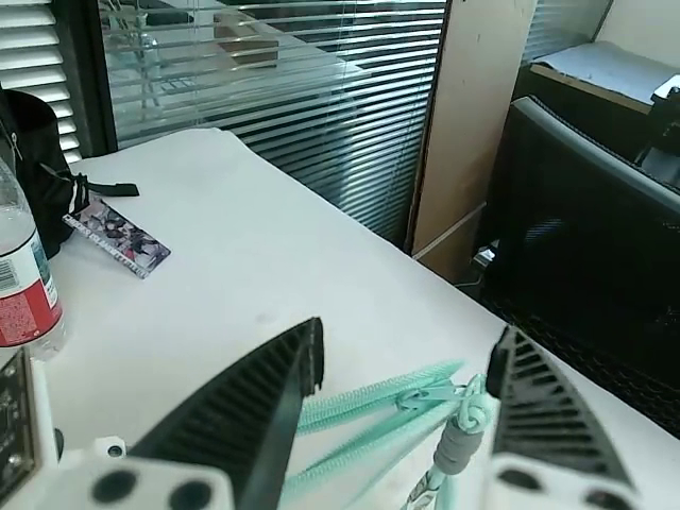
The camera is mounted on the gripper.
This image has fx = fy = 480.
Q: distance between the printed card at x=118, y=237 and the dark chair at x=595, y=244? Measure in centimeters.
51.3
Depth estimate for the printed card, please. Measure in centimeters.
51.1
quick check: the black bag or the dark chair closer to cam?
black bag
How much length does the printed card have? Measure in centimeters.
9.6
